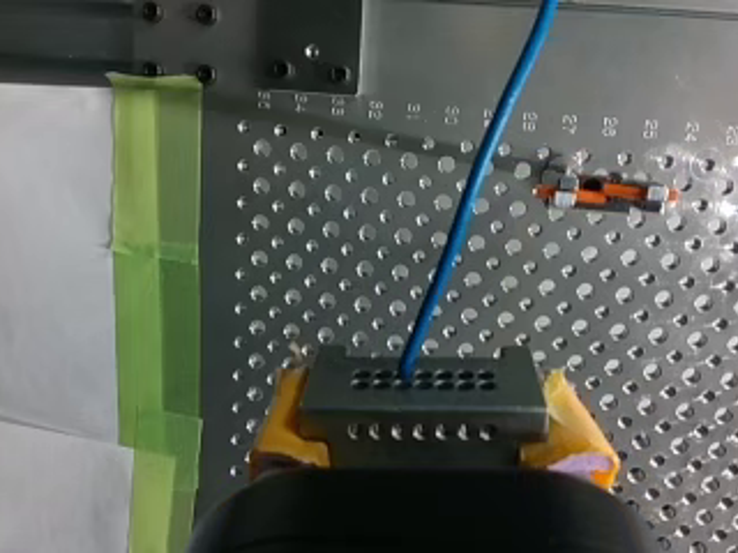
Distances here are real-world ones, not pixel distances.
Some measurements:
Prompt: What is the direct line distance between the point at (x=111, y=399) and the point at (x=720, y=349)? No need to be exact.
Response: approx 35 cm

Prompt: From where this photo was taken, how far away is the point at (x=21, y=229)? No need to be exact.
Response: It's about 42 cm away.

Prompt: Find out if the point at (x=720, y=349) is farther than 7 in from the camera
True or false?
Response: true

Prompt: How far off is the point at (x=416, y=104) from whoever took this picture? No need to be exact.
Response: I'd estimate 36 cm.

